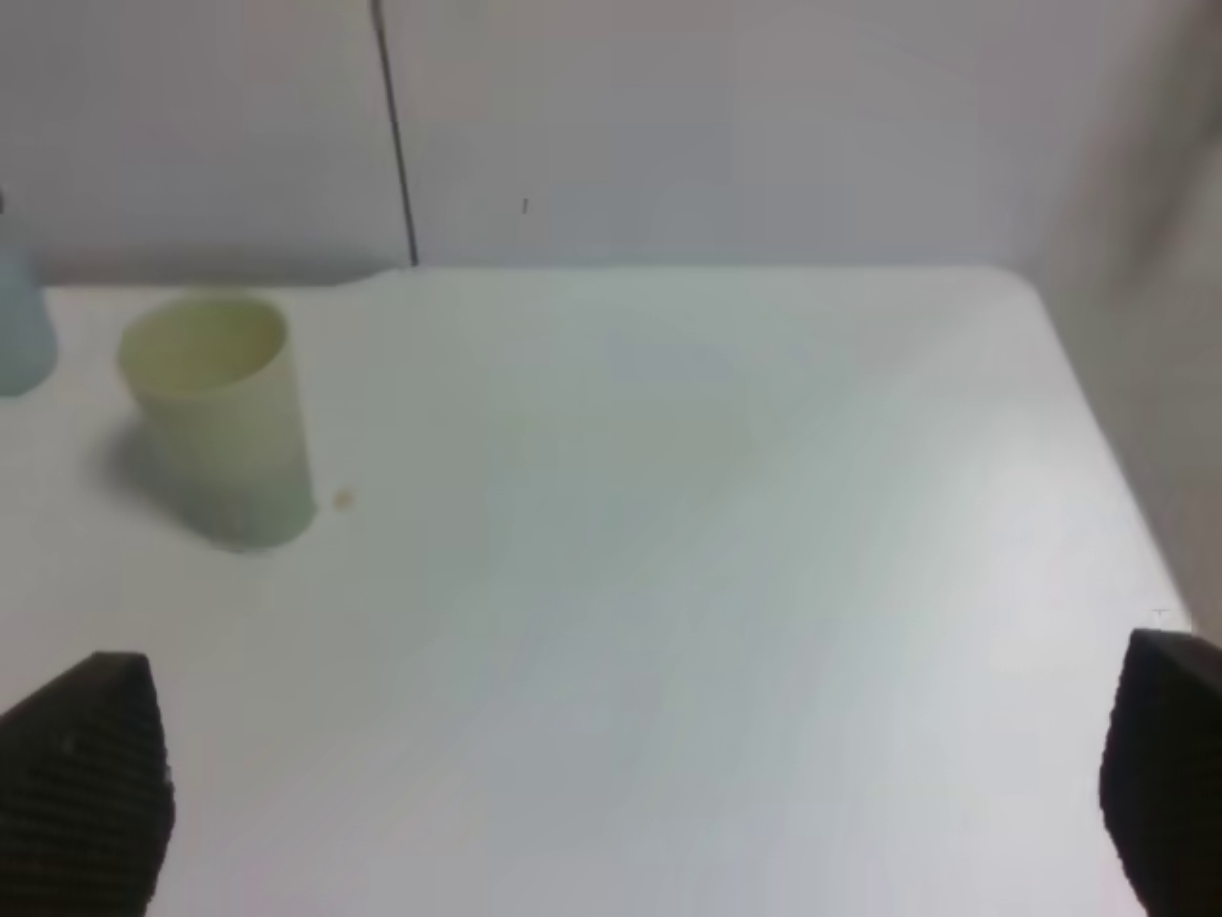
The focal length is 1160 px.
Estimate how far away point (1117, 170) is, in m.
0.71
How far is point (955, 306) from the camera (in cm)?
77.5
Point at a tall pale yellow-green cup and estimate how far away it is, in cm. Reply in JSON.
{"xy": [205, 362], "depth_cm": 52.5}
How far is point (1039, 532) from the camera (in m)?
0.61
